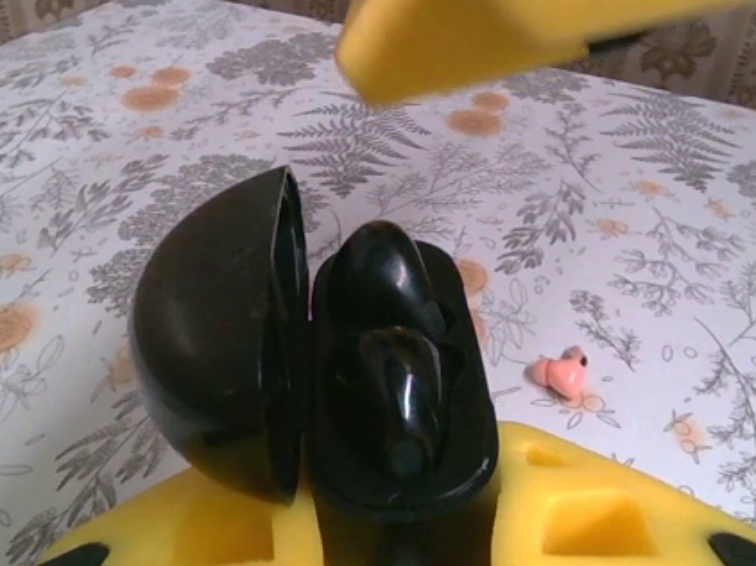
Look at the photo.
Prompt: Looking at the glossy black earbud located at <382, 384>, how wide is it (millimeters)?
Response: about 12mm

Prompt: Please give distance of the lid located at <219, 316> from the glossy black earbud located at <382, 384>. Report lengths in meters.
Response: about 0.017m

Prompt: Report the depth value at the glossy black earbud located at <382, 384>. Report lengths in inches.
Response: about 2.7in

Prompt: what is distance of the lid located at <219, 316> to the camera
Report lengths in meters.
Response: about 0.065m

